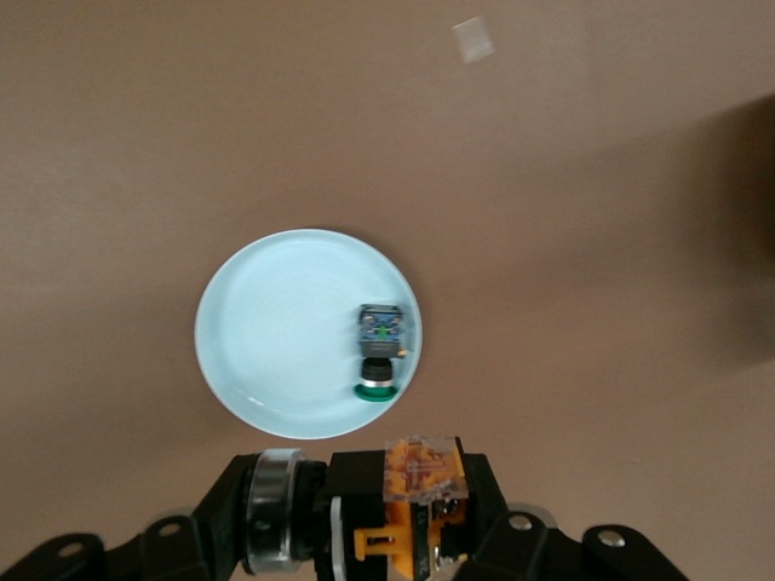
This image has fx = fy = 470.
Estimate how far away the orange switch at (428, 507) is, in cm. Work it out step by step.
Real size ~ 2.4 cm
Edges: (382, 490), (464, 521)
Size in the image = sqrt((464 - 382)**2 + (521 - 490)**2) = 88 px
Depth = focal length * real size / size in the image = 470 * 2.4 / 88 = 12.8 cm
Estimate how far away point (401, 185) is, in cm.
38.8
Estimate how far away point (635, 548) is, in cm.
9.9
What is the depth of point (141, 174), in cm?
36.2
